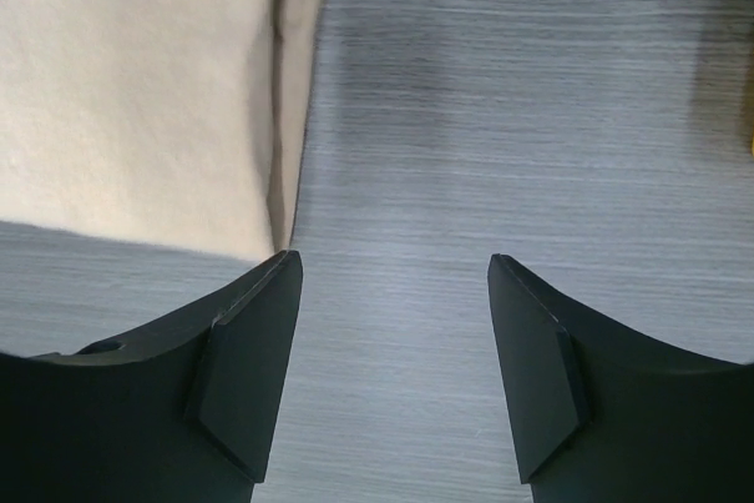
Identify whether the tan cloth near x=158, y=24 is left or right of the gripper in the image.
left
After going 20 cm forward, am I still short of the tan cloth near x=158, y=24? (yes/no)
no
